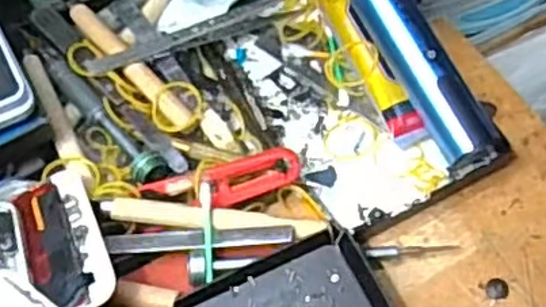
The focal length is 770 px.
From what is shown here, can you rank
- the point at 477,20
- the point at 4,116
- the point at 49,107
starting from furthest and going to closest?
the point at 477,20
the point at 49,107
the point at 4,116

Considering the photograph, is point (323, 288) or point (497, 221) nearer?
point (323, 288)

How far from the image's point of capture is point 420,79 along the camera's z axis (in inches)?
15.32

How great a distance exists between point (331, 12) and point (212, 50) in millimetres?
72

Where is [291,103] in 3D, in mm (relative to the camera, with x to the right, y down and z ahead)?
(11, -28, 432)

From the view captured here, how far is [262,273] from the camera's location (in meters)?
0.353

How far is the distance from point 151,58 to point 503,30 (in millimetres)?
285

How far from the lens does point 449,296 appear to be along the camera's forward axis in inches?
14.33

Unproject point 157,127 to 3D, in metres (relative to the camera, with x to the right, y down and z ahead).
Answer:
(-0.059, -0.014, 0.410)

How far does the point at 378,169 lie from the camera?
0.404 meters

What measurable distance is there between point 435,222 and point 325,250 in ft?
0.220

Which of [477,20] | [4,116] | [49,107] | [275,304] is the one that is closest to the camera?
[275,304]

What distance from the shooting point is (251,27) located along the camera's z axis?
18.19 inches

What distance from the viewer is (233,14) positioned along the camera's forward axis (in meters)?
0.445

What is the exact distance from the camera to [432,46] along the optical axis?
389 millimetres

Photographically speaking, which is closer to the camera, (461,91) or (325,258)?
(325,258)

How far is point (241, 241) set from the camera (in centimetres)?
36.2

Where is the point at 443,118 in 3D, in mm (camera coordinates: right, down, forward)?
(86, -18, 383)

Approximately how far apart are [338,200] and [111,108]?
127mm

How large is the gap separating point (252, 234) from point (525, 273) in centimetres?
13.2

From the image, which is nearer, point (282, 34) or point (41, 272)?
point (41, 272)

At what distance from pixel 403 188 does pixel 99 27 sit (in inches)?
7.41

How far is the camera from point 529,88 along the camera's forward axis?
534 mm
